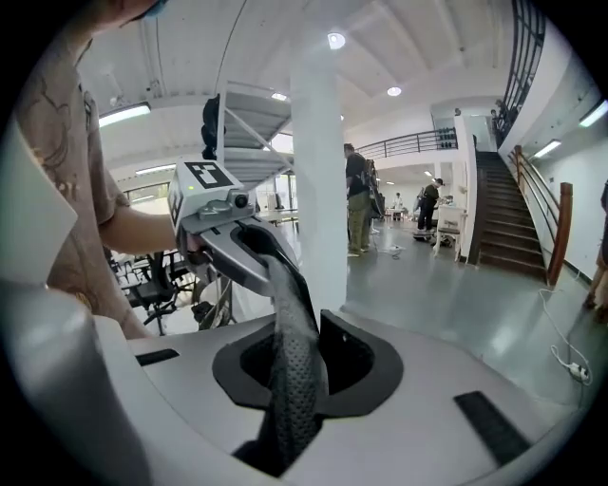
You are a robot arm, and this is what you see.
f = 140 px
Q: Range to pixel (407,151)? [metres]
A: 4.608 m.
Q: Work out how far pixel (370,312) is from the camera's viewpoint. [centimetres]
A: 93.9 cm.
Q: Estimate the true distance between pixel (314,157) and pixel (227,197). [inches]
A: 25.8 in.
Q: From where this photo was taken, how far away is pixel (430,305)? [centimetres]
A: 89.1 cm.
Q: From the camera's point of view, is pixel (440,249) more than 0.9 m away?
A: Yes.
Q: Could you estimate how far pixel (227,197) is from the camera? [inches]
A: 6.7 in.
